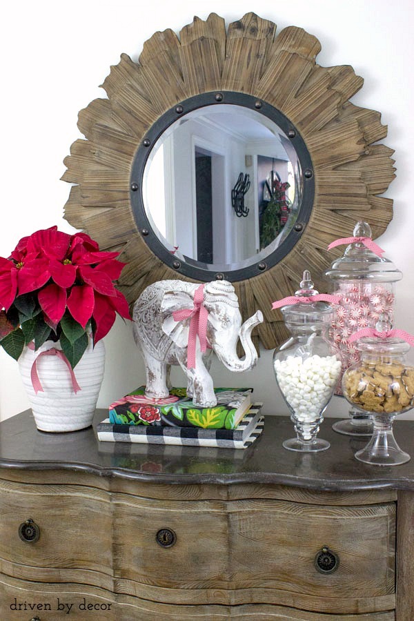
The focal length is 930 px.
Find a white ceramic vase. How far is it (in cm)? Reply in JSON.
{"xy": [61, 387], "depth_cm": 174.3}
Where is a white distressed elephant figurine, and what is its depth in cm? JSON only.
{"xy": [190, 334], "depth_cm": 168.3}
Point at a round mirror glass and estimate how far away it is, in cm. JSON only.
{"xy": [222, 188], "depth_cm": 183.5}
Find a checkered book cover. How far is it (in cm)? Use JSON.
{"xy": [188, 433], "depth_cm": 164.9}
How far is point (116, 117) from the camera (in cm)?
191.2
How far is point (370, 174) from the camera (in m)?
1.783
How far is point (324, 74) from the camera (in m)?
1.786
